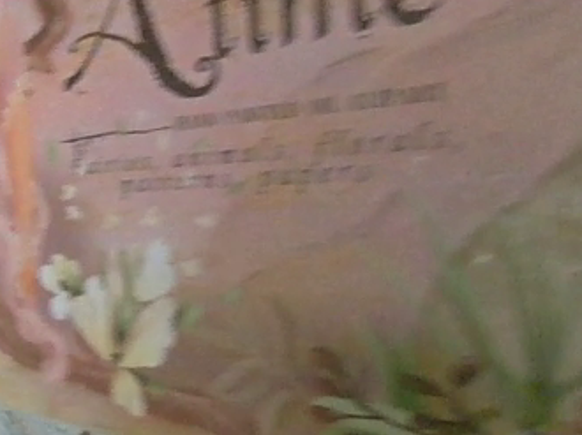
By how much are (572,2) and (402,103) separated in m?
0.022

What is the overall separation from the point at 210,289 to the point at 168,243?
0.037 feet

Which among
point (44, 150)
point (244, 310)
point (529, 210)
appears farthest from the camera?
point (44, 150)

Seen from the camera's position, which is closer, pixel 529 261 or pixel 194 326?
pixel 529 261

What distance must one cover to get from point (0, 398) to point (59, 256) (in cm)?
3.9

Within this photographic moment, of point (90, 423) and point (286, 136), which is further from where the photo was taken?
point (90, 423)

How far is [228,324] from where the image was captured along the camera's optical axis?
11.1cm

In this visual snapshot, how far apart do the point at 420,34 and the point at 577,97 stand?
0.82 inches

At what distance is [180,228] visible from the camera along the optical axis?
0.115 meters

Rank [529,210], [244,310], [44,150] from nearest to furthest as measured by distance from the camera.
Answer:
[529,210] → [244,310] → [44,150]

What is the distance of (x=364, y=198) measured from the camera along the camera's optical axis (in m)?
0.099

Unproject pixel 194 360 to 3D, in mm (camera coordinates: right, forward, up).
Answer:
(-16, 115, -24)

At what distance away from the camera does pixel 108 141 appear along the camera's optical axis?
0.122 m

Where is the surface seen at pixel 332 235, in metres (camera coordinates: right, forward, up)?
(0.006, 0.101, -0.003)

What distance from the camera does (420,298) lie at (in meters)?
0.096

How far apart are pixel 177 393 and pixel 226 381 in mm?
11

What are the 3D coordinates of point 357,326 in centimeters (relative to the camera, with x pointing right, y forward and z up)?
(0.9, 10.0, -1.6)

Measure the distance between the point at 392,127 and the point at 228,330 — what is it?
0.041 meters

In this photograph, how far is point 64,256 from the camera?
0.129 m

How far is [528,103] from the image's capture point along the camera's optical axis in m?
0.088

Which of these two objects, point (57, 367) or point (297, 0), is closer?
point (297, 0)

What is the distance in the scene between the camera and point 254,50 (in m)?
0.106

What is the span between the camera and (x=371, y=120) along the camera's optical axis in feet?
0.321
